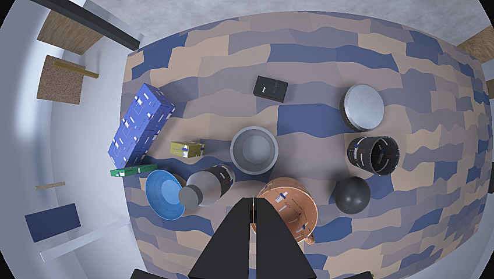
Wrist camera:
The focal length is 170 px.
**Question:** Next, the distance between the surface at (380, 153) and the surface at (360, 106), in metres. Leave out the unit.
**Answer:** 0.088

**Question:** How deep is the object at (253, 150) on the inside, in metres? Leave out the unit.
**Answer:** 0.029

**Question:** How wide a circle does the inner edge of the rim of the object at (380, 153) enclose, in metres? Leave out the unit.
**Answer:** 0.053

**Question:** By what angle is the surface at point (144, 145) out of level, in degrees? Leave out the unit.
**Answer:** 90

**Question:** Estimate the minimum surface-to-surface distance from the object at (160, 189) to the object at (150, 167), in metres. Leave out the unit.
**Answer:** 0.006

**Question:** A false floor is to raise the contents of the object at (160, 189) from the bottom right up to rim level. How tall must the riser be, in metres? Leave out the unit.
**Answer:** 0.029

